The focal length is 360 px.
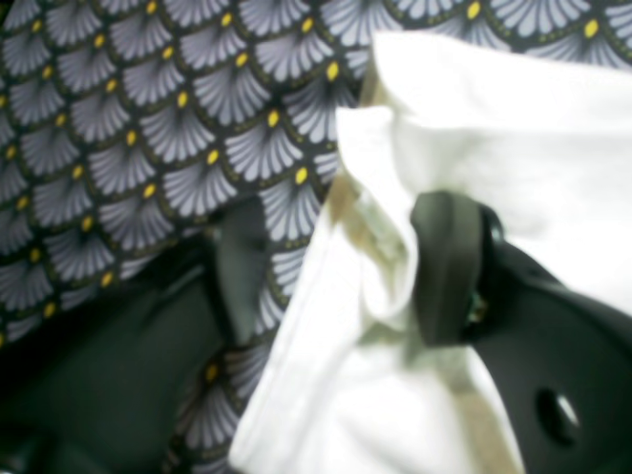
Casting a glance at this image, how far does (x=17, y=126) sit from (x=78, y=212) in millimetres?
54

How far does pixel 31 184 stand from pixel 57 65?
5.3 cm

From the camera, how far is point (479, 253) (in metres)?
0.08

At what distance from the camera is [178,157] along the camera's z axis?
0.14 m

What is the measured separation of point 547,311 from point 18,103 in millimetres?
215

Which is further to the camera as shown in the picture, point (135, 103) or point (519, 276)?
point (135, 103)

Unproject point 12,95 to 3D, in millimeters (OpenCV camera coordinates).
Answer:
(-134, -63, 168)

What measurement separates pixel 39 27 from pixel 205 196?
0.395ft

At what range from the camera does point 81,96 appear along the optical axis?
0.16m

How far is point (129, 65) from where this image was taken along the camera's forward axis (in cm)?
15.1

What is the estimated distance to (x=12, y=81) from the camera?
0.17 metres

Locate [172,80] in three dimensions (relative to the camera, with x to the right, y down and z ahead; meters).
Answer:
(-0.055, -0.061, 0.144)

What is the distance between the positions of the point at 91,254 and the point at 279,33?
0.11 meters

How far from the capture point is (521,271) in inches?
2.81

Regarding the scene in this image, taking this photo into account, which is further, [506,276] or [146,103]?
[146,103]

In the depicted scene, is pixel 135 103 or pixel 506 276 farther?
pixel 135 103

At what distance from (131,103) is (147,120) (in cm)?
1.1

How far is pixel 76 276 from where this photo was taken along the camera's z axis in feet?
0.48

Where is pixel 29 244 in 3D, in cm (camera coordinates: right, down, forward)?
(-11.7, 0.3, 15.5)

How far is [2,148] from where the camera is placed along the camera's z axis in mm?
166

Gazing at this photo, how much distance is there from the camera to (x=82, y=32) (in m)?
0.16
